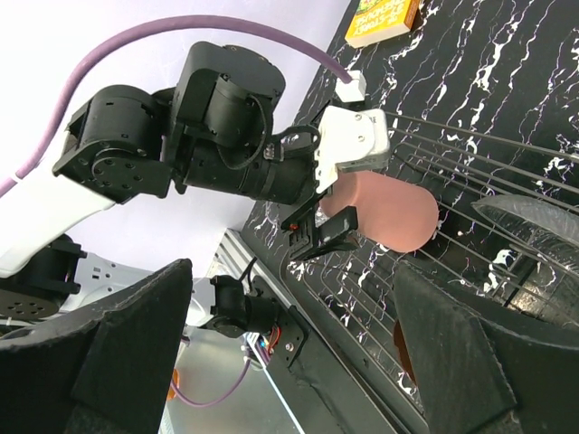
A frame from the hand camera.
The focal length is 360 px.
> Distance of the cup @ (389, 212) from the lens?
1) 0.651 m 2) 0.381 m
2
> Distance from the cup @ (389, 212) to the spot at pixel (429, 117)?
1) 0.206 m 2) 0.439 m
1
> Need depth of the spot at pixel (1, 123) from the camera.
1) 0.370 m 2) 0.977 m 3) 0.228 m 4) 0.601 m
4
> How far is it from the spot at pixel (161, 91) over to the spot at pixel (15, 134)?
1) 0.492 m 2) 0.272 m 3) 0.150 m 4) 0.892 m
1
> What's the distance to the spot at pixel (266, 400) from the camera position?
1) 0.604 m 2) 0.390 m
1
